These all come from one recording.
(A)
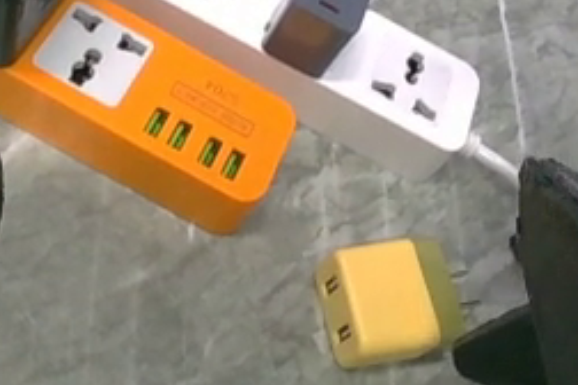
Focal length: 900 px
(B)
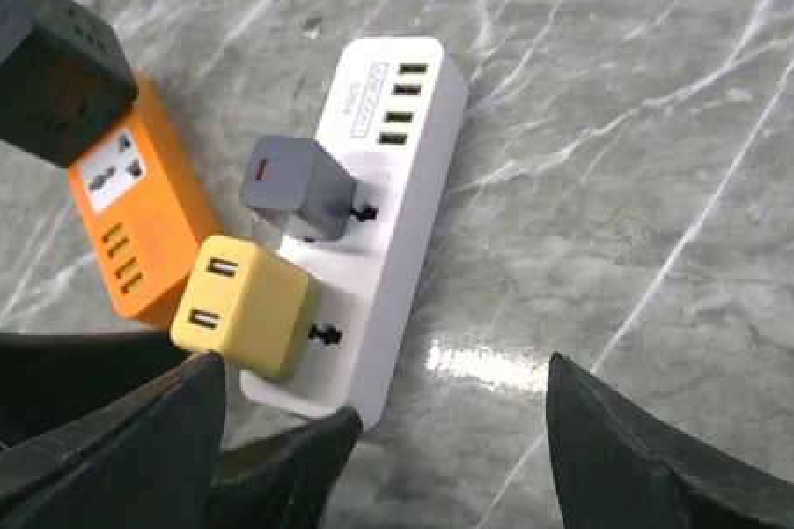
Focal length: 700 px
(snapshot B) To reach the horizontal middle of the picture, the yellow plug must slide right.
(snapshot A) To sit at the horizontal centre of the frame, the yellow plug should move left.
